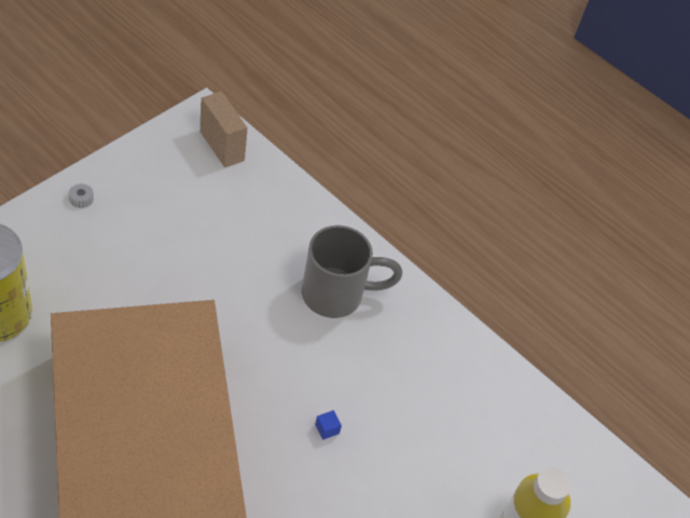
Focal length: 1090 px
Depth order question: does the bottle at (540, 495) come after the box at (223, 128) going away from the camera? (yes/no)
No

Estimate the distance between the camera and the gear at (81, 195).
121.5 cm

camera to the mug at (342, 258) distance pls
118.1 cm

How far would I have to move to get from the gear at (81, 195) to the bottle at (540, 495) in a straight line?
60.0 cm

Which is closest to the camera between the point at (72, 283) and the point at (285, 53)?
The point at (72, 283)

Straight-line distance, the mug at (342, 258) to the box at (223, 128)?
20.2 cm

Depth check: which is nearer the camera, the point at (134, 373) or the point at (195, 191)?
The point at (134, 373)

